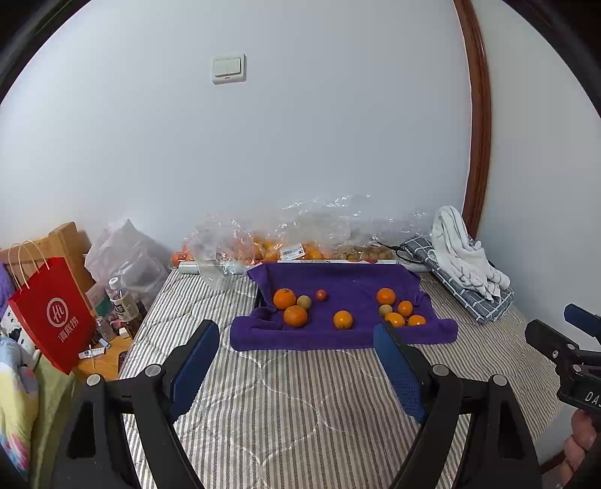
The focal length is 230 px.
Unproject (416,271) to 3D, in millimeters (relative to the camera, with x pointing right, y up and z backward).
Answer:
(314, -27, -552)

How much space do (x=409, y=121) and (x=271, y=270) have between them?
0.577m

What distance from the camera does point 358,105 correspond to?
1.656ft

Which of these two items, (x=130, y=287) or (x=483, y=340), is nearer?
(x=483, y=340)

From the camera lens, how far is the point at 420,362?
0.255ft

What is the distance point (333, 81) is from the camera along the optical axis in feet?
1.537

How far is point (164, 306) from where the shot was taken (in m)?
0.429

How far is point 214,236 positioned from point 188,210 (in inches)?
6.13

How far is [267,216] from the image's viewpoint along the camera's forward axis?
60.8 centimetres

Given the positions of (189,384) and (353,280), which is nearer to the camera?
(189,384)

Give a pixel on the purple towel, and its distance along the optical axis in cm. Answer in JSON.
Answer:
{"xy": [346, 286], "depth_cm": 49.6}

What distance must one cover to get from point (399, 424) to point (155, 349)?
0.403 m

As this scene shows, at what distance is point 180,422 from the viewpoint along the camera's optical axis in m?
0.223

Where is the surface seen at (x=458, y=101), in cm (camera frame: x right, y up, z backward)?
(53.1, 52.4, -48.1)

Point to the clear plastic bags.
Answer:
(286, 241)

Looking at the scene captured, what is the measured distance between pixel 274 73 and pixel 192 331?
631mm

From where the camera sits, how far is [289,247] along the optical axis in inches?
22.90

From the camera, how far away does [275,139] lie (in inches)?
21.32

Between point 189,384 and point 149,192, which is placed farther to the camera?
point 149,192
